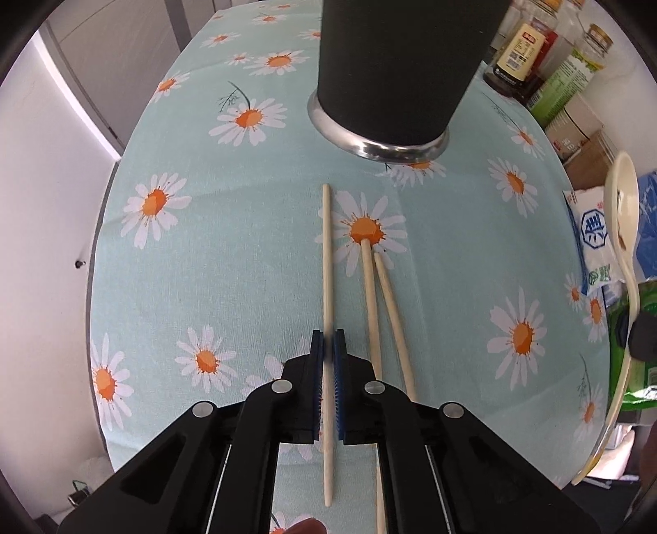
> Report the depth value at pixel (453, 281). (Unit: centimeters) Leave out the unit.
14.2
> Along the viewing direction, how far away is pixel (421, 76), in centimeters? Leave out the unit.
9.9
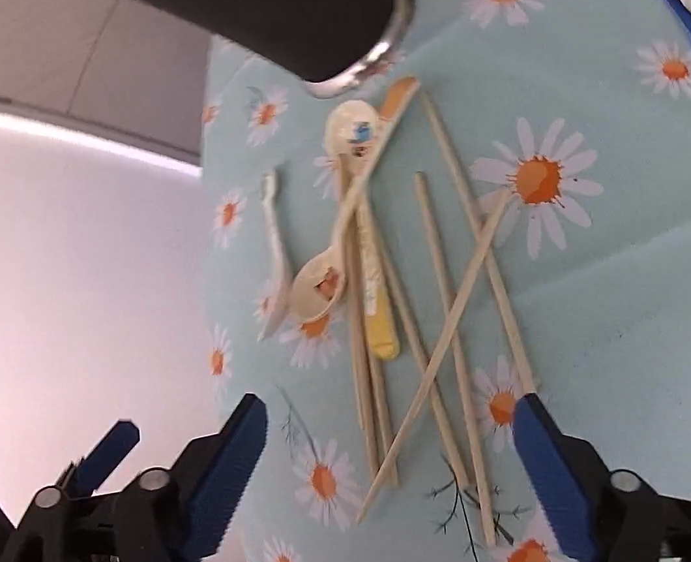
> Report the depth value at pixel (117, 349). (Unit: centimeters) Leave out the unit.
122.0
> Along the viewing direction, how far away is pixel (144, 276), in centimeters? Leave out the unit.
139.7
